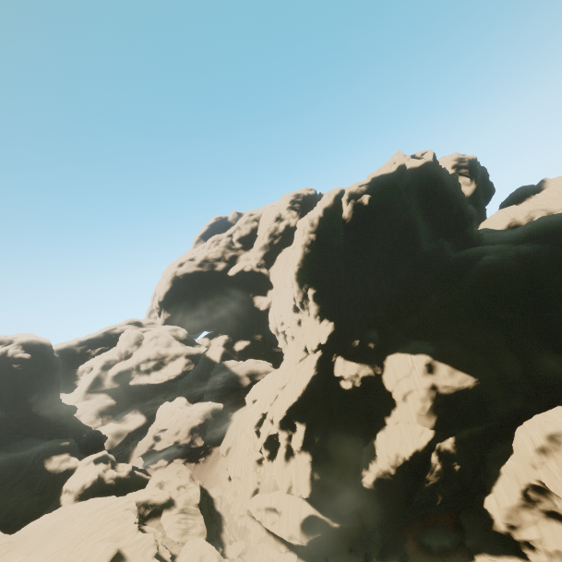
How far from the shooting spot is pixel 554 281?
36925 mm

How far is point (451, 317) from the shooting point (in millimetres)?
40618

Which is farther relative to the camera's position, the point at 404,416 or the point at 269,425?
the point at 269,425

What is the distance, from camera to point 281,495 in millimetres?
39439

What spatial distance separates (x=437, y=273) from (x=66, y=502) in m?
64.7

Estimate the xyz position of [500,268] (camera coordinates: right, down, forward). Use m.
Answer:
(30.62, -1.81, 40.69)

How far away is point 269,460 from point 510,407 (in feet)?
108

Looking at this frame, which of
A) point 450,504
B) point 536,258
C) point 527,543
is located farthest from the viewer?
point 536,258

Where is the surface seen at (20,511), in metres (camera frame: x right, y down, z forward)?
(-36.48, 32.37, 42.50)

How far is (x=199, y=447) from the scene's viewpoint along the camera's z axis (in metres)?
61.6

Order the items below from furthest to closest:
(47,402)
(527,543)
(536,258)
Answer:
(47,402) → (536,258) → (527,543)

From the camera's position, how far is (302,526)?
35.5 meters

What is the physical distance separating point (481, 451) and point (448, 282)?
22392 millimetres

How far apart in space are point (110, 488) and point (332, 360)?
38.7 m

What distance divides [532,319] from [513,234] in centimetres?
1554

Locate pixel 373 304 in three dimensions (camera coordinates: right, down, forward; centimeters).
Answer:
(1467, 364, 4661)

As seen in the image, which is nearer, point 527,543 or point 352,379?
point 527,543

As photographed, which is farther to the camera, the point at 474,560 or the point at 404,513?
the point at 404,513

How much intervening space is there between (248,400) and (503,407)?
1960 inches

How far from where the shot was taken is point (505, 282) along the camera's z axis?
39.9 m

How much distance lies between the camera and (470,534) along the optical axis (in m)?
30.2

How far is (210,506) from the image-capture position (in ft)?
155

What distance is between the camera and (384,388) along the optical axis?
1455 inches
